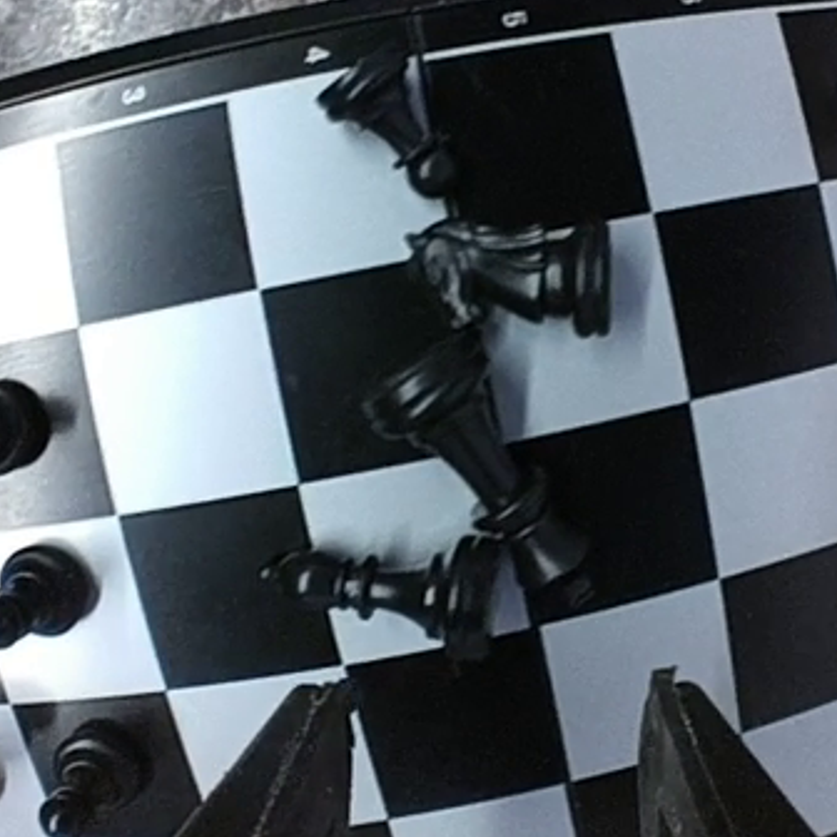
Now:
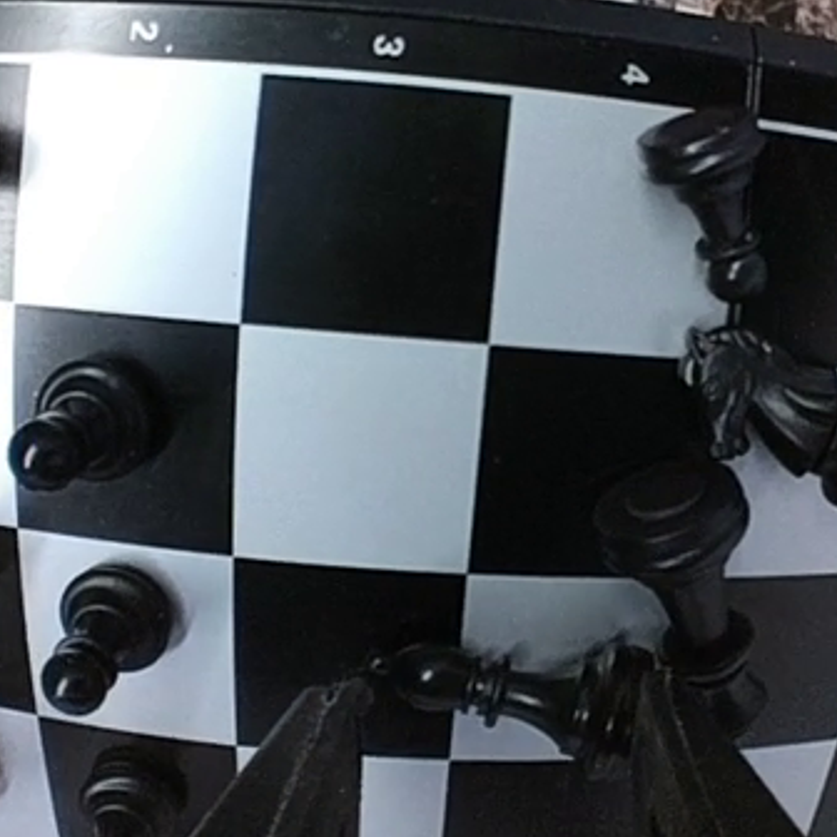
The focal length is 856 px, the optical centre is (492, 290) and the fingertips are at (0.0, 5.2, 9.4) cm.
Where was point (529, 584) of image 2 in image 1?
[357, 482]
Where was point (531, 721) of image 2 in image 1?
[395, 609]
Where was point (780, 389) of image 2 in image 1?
[496, 257]
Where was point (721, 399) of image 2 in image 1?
[443, 279]
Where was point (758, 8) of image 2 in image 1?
out of view
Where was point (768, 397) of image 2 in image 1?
[488, 266]
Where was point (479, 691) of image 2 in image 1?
[348, 589]
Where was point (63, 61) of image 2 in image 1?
out of view
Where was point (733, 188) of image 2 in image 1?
[389, 99]
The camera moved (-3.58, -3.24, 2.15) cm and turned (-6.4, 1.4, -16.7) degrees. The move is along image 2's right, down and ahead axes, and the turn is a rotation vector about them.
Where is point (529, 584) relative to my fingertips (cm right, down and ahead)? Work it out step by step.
In image 1: (357, 482)
Lens distortion: small
Without the rotation = (357, 482) rotated by (6.4, -1.4, 16.7) degrees = (303, 337)
Parallax in y = 337 − 584 = -247 px
Pixels from centre = 337 − 290 = 47 px
Depth = (focal length × move down − pixels from centre × move ahead) / parallax = (856 × (-3.24) − 47 × 2.15) / (-247) = (-2773.44 − 101.05) / (-247) = -2874.49 / (-247) = 11.6 cm
Right of the camera = (x − centre x) × depth / focal length = (529 − 492) × 11.6 / 856 = 0.5 cm
Down from the camera = (y − centre y) × depth / focal length = (584 − 290) × 11.6 / 856 = 4.0 cm
Offset = (right, down, depth) − fingertips = (0.5, 4.0, 11.6) − (0.0, 5.2, 9.4) = (0.5, -1.2, 2.2) cm
Would the fingertips close on that exact spot? no
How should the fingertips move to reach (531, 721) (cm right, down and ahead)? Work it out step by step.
In image 1: (395, 609)
Lens distortion: too large to triangulate
Depth ≈ 10.5 cm
Right of the camera ≈ 0.5 cm
Down from the camera ≈ 5.8 cm
Offset = (right, down, depth) − fingertips = (0.5, 5.8, 10.5) − (0.0, 5.2, 9.4) = (0.5, 0.6, 1.1) cm
Would the fingertips close on that exact spot? maybe
